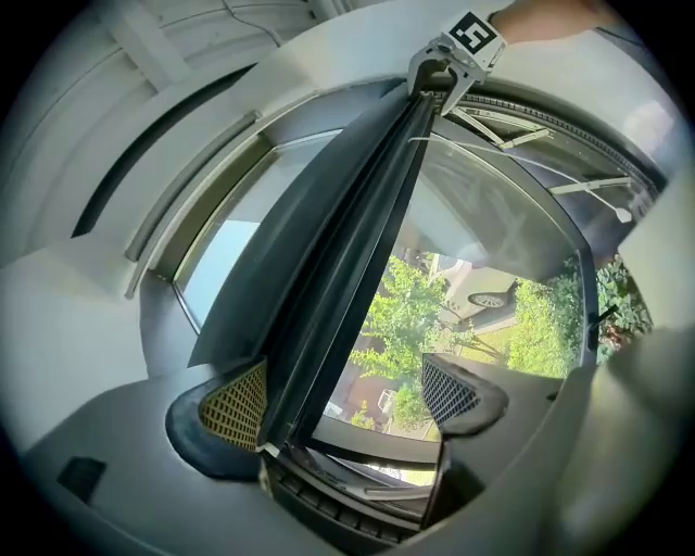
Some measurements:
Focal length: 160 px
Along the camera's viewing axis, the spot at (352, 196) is 108 millimeters out.
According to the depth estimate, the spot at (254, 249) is 90 millimeters from the camera.
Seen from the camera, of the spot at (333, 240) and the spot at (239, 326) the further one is the spot at (333, 240).
